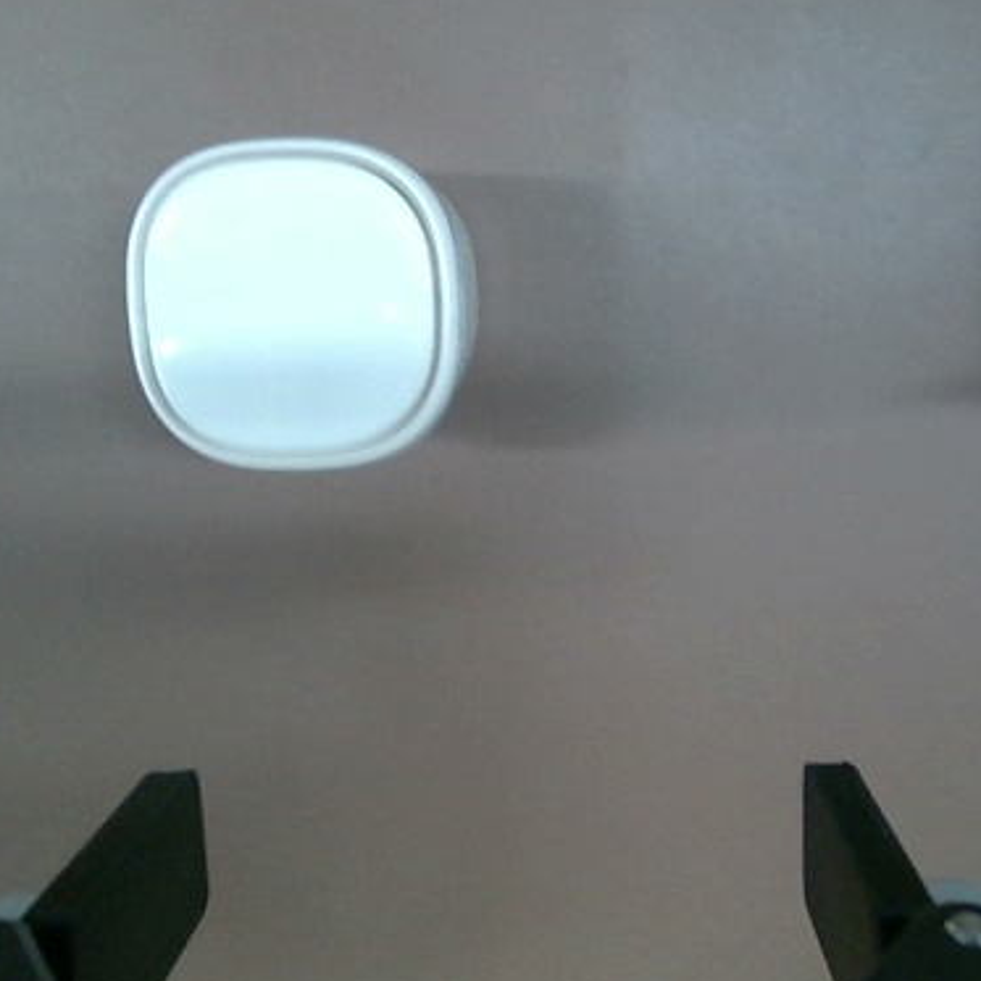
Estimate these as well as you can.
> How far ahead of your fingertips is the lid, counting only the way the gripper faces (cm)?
about 25.2 centimeters
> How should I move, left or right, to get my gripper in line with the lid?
left
